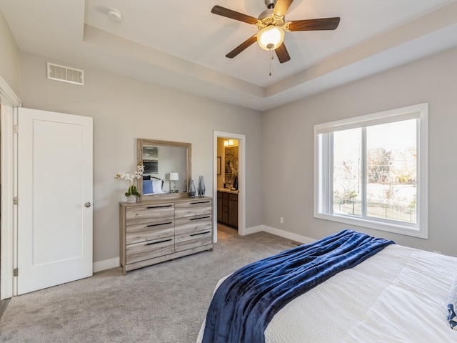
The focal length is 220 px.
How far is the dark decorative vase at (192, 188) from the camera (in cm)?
378.9
